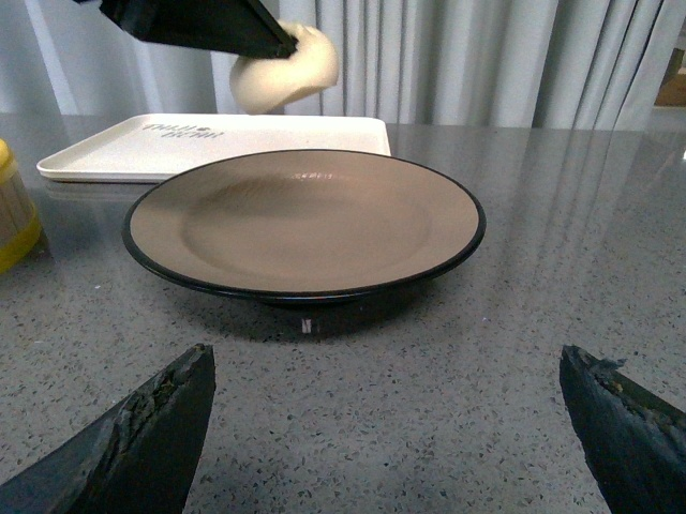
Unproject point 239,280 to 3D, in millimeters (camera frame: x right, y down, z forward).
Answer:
(-53, 9, 217)

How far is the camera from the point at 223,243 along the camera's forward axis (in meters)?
0.294

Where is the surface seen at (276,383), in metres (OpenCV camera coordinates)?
(-0.033, 0.059, 0.207)

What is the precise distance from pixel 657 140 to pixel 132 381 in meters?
0.720

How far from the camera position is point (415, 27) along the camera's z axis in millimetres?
603

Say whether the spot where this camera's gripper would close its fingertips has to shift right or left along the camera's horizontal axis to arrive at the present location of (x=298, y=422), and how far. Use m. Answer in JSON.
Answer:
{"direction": "left", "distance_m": 0.028}

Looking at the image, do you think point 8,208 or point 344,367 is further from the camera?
point 8,208

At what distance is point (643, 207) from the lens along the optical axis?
0.401 metres

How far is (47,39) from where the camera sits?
0.647 meters

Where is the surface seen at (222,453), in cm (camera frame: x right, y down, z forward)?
(-5.0, 7.9, 17.5)

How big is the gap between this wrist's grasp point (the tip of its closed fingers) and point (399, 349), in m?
0.132

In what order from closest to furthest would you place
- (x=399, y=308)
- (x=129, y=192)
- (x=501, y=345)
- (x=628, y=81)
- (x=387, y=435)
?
(x=387, y=435) < (x=501, y=345) < (x=399, y=308) < (x=129, y=192) < (x=628, y=81)

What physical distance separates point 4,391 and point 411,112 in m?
0.619

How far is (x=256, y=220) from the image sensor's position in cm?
32.2

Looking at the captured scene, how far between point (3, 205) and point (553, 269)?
1.270ft

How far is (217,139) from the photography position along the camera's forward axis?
0.582m

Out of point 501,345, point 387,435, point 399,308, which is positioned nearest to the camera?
point 387,435

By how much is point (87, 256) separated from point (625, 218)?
17.60 inches

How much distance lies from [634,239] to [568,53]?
0.395 meters

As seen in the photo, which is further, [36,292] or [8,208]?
[8,208]

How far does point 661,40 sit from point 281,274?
63.5 cm

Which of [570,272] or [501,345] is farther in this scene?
[570,272]

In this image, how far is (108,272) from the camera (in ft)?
0.964

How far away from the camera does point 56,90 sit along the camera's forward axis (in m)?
0.693

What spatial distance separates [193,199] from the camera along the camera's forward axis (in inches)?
12.09

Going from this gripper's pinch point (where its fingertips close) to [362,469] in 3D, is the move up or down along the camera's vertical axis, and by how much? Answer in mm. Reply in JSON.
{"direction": "down", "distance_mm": 60}

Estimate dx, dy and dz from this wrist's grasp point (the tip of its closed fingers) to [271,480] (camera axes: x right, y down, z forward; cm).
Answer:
(-3.6, 6.2, 6.4)
